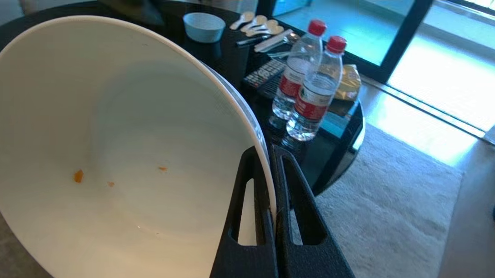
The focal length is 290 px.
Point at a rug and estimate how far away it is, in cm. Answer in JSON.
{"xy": [387, 205], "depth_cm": 113.6}
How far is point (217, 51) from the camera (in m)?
0.84
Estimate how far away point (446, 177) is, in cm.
131.0
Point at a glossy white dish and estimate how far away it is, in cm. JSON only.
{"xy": [62, 118], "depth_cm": 13.3}
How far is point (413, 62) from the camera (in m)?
2.09
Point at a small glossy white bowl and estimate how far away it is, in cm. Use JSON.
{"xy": [205, 25], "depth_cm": 88.8}
